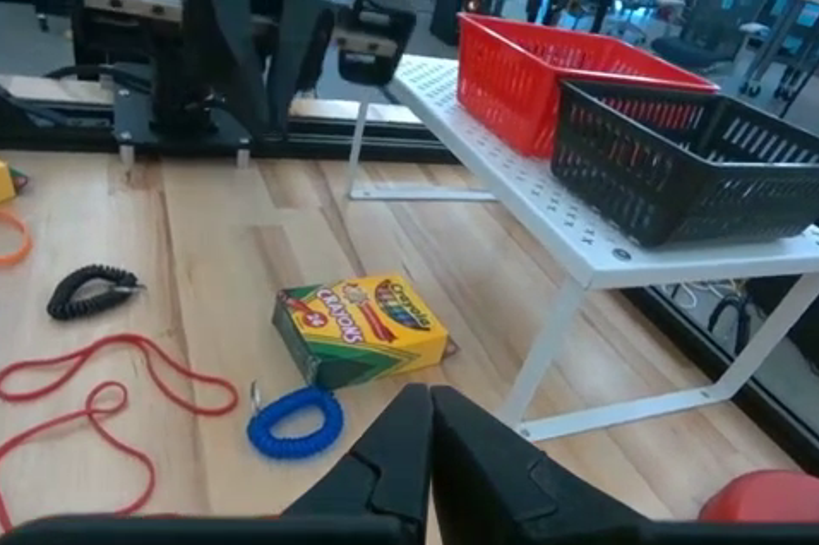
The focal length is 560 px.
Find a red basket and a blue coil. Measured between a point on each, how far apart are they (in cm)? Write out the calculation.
Red basket: at (520, 55), depth ≈ 32.5 cm
Blue coil: at (310, 398), depth ≈ 33.0 cm
Offset in the image plane ≈ 23.7 cm
Depth offset = 33.0 - 32.5 = 0.5 cm
Distance = sqrt(offset in the image plane^2 + depth offset^2) = sqrt(23.7^2 + 0.5^2) = 23.7 cm
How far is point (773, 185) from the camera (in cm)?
26.0
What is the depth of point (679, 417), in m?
0.400
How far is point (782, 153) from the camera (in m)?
0.329
